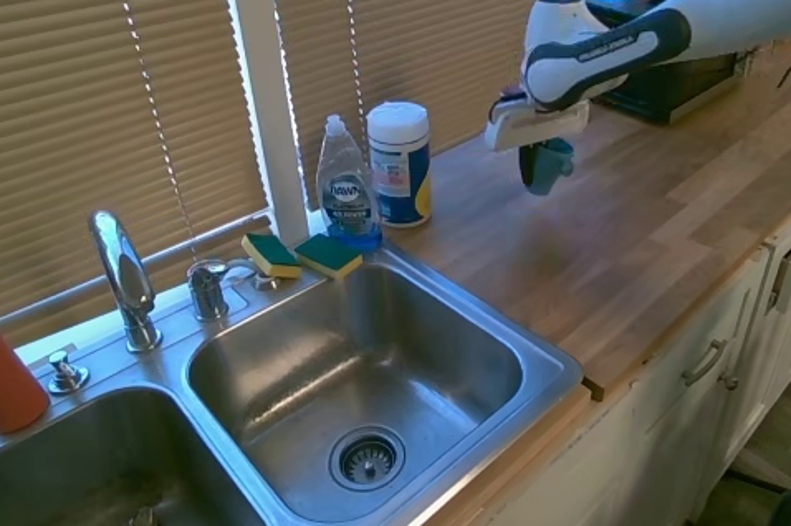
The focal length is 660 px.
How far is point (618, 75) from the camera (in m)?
0.878
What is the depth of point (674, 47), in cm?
82.1
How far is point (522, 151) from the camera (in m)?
1.183
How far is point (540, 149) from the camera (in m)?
1.182
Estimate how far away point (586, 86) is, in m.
0.913
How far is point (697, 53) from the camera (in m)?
0.833
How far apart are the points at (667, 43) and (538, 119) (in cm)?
34.0
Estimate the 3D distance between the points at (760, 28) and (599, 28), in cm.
27.3
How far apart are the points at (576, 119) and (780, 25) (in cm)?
44.9
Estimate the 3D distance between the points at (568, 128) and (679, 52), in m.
0.365
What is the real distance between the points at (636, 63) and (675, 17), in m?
0.074
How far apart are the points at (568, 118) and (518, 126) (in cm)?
10.6
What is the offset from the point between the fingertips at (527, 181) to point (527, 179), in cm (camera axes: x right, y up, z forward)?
-0.2, 0.3, -2.0
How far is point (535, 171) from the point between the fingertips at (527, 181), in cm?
3.0
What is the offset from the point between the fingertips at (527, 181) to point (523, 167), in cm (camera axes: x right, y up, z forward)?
-0.9, 2.4, -2.6
